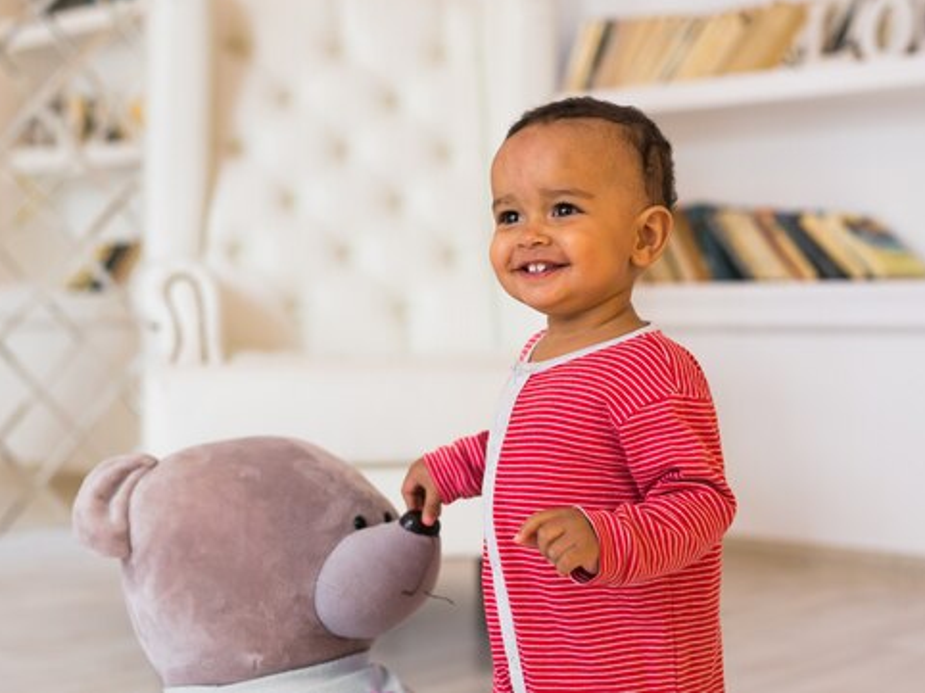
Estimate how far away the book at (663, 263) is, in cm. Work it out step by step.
Endpoints: (643, 278), (681, 278)
Actual size: about 8.8 cm
Size in the image = 681 - 643 = 38 px
Focal length: about 1510 px
Distance from the camera = focal length * actual size / size in the image = 1510 * 8.8 / 38 = 349.7 cm
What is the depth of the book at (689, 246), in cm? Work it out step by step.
Endpoints: (675, 209), (704, 282)
Actual size: about 17.7 cm
Size in the image = sqrt((704 - 675)^2 + (282 - 209)^2) = 79 px
Distance from the camera = focal length * actual size / size in the image = 1510 * 17.7 / 79 = 338.3 cm
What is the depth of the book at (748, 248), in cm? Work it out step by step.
Endpoints: (720, 207), (772, 281)
Actual size: about 19.8 cm
Size in the image = sqrt((772 - 720)^2 + (281 - 207)^2) = 90 px
Distance from the camera = focal length * actual size / size in the image = 1510 * 19.8 / 90 = 332.2 cm
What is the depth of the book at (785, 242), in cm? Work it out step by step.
Endpoints: (758, 209), (810, 281)
Actual size: about 19.1 cm
Size in the image = sqrt((810 - 758)^2 + (281 - 209)^2) = 89 px
Distance from the camera = focal length * actual size / size in the image = 1510 * 19.1 / 89 = 324.1 cm
